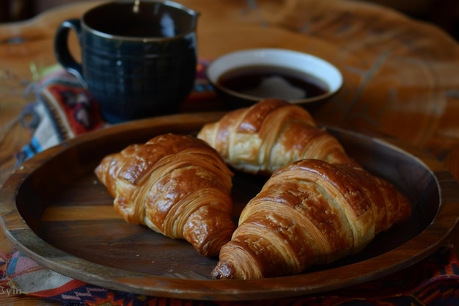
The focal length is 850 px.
Q1. Can you estimate how wide the croissant at (309, 219) actually is?
(A) 3.5 cm
(B) 1.8 cm
(C) 13.5 cm
(D) 6.9 cm
A1. (D) 6.9 cm

Q2. Check whether the width of the mug handle at (64, 48) is under 4 cm.
(A) Yes
(B) No
A2. (A) Yes

Q3. What's the overall length of the white rim of bowl at (281, 61)?
(A) 22.3 cm
(B) 12.1 cm
(C) 41.1 cm
A3. (B) 12.1 cm

Q4. The dark ceramic bowl at (273, 78) — how long is it?
(A) 25.9 cm
(B) 5.7 cm
(C) 12.1 cm
A4. (C) 12.1 cm

Q5. I need the actual distance from the croissant at (309, 219) to the dark ceramic bowl at (273, 78), not the on-screen one.
(A) 50.2 cm
(B) 104.1 cm
(C) 11.7 cm
(D) 24.2 cm
A5. (D) 24.2 cm

